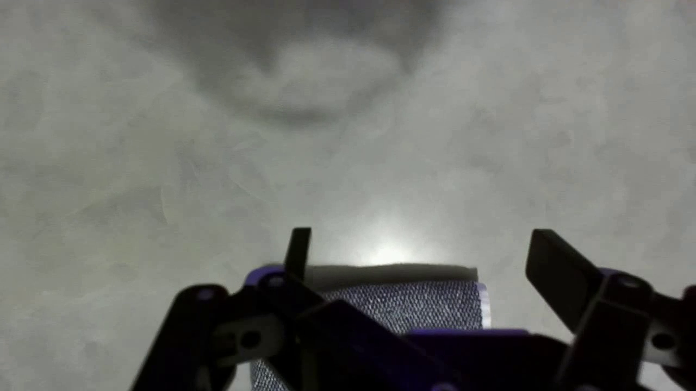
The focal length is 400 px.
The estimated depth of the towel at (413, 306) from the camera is 33 centimetres.
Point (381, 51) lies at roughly 31 centimetres from the camera.
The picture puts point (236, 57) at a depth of 31 centimetres.
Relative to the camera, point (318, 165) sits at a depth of 33 centimetres.
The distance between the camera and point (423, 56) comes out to 31 centimetres.
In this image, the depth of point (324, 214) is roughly 34 centimetres.
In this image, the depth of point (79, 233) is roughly 34 centimetres.
